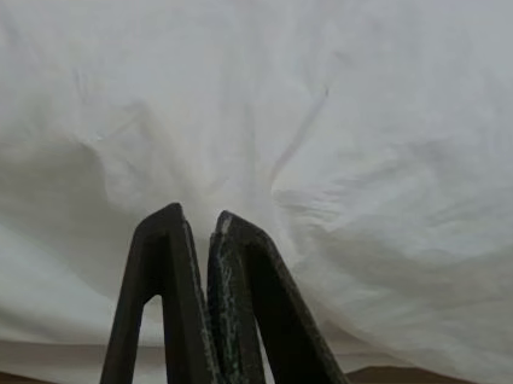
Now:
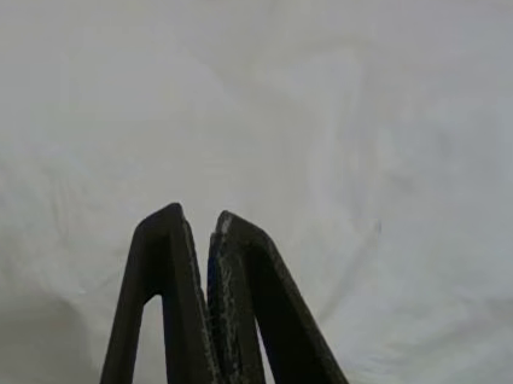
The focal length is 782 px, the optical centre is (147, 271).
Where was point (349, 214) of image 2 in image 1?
[303, 82]
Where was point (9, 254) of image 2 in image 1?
[41, 114]
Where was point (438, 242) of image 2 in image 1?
[372, 101]
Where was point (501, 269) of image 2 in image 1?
[420, 121]
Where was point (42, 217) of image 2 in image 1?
[67, 84]
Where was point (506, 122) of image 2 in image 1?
[425, 11]
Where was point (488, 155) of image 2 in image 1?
[410, 35]
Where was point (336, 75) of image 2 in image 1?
out of view
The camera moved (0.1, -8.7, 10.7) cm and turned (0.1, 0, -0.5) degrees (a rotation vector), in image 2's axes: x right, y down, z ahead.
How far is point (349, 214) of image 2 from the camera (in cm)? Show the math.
In image 1: (303, 82)
Lens distortion: small
Without the rotation = (303, 82) rotated by (-0.1, 0, 0.5) degrees = (305, 85)
Shift in y = 85 - 214 = -129 px
Pixels from centre = 85 - 271 = -186 px
Depth = (focal length * move down - pixels from centre * move ahead) / shift = (782 * (-8.7) - (-186) * 10.7) / (-129) = (-6803.4 - (-1990.2)) / (-129) = -4813.2 / (-129) = 37.3 cm
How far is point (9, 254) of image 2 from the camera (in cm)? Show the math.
In image 1: (41, 114)
Lens distortion: small
Without the rotation = (41, 114) rotated by (-0.1, 0, 0.5) degrees = (42, 115)
Shift in y = 115 - 254 = -139 px
Pixels from centre = 115 - 271 = -156 px
Depth = (focal length * move down - pixels from centre * move ahead) / shift = (782 * (-8.7) - (-156) * 10.7) / (-139) = (-6803.4 - (-1669.2)) / (-139) = -5134.2 / (-139) = 36.9 cm
